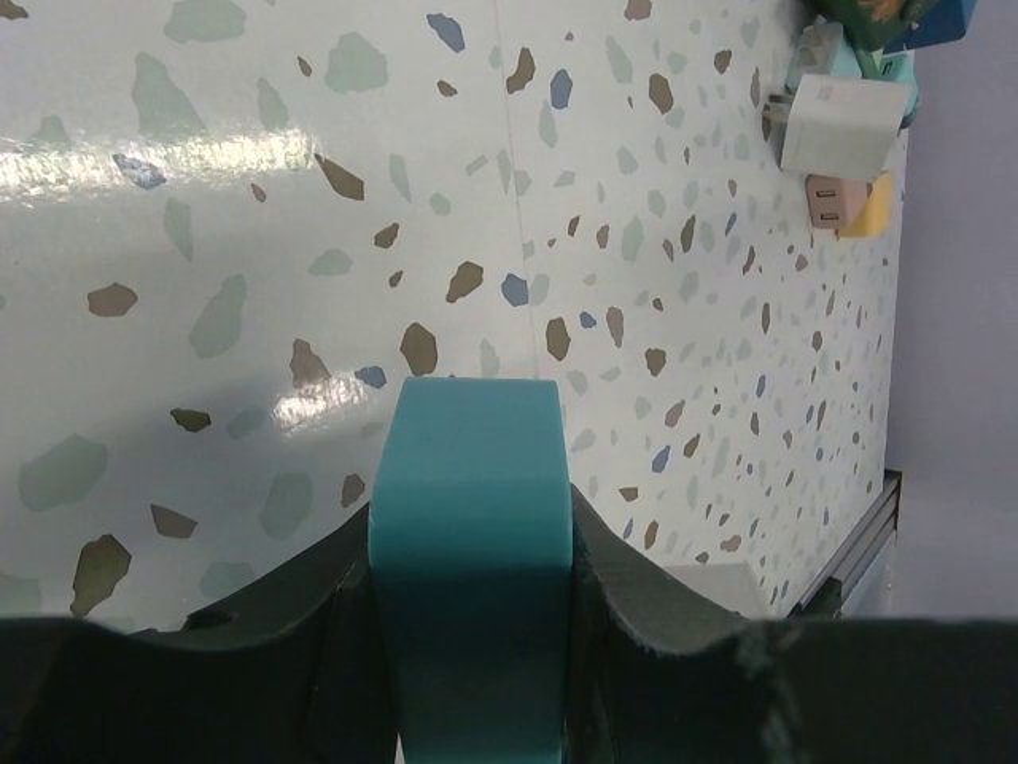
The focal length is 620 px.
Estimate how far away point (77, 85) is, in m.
0.14
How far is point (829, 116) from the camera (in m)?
0.34
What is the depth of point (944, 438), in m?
0.65
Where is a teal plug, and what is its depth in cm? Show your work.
Location: (471, 505)
Opposite edges: (373, 571), (570, 571)
Size in pixels = 570 - 373 = 197 px
Physical size ≈ 3.0 cm
Distance from the camera = focal length · physical size / size in pixels = 620 · 3.0 / 197 = 9.4 cm
